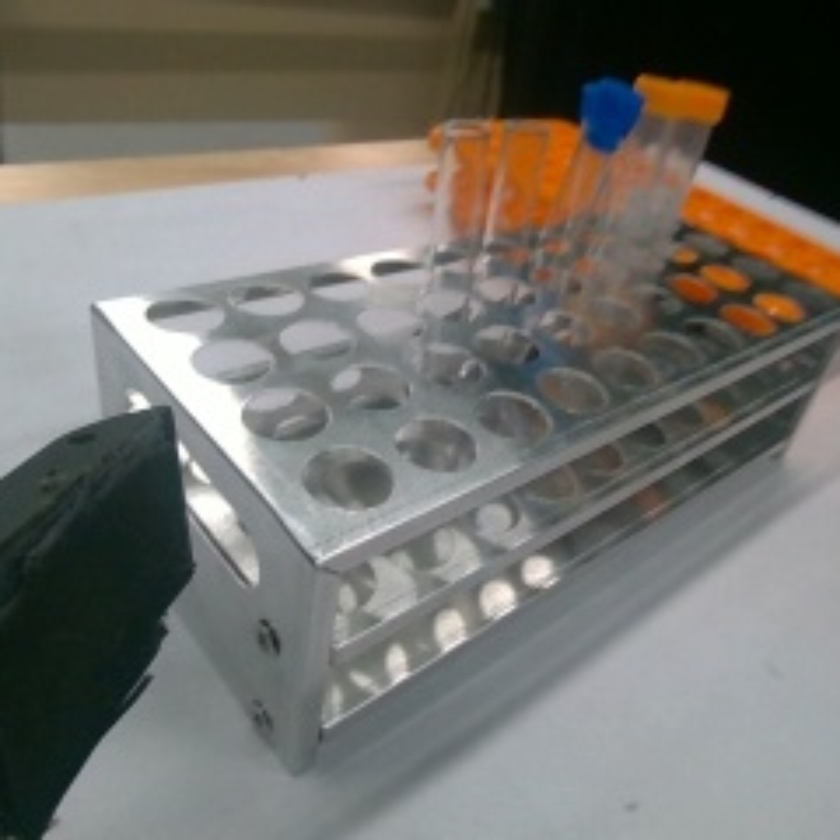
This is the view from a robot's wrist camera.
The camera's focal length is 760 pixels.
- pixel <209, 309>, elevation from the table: 74 mm.
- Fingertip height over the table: 113 mm.
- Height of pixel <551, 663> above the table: 0 mm.
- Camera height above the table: 177 mm.
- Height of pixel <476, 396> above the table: 74 mm.
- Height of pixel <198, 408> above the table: 73 mm.
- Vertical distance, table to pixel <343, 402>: 74 mm.
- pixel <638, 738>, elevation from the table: 0 mm.
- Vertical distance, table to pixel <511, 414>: 73 mm.
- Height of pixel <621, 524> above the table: 19 mm.
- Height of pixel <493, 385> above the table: 74 mm.
